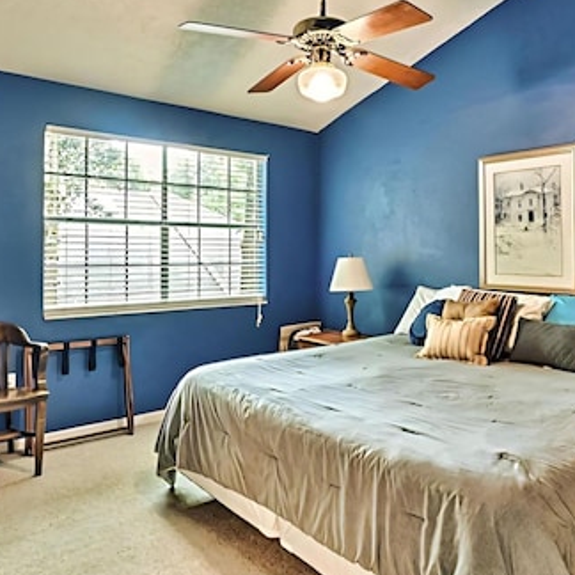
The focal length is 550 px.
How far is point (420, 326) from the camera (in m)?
3.701
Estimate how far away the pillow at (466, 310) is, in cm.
341.0
